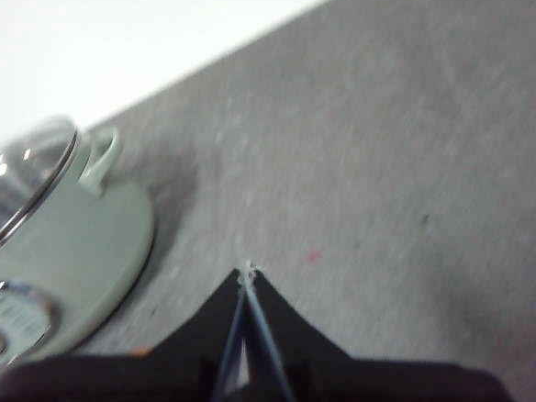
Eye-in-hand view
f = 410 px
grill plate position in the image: Can't see any grill plate
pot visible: Yes
